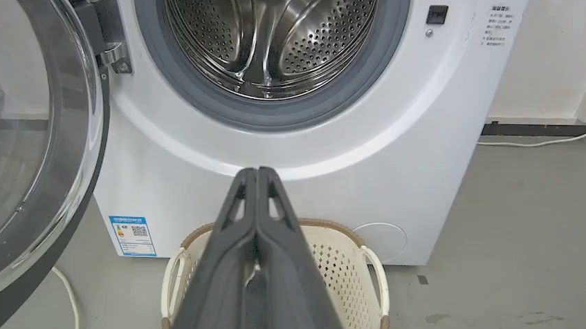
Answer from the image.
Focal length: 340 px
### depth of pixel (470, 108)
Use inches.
18.5 in

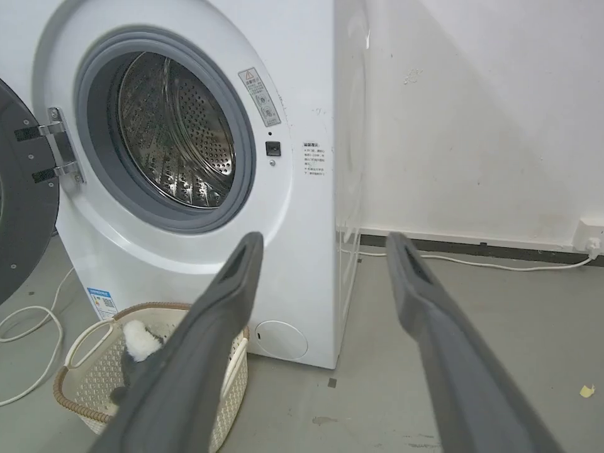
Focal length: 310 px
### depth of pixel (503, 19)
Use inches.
27.6 in

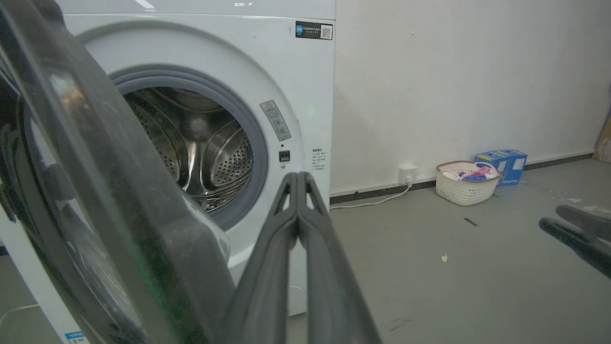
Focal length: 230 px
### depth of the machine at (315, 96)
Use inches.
16.9 in

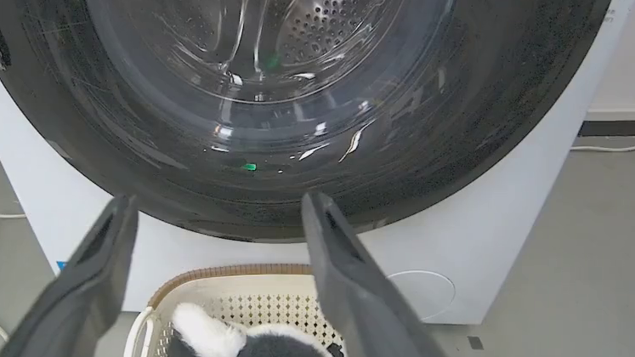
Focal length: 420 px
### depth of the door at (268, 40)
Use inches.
16.0 in

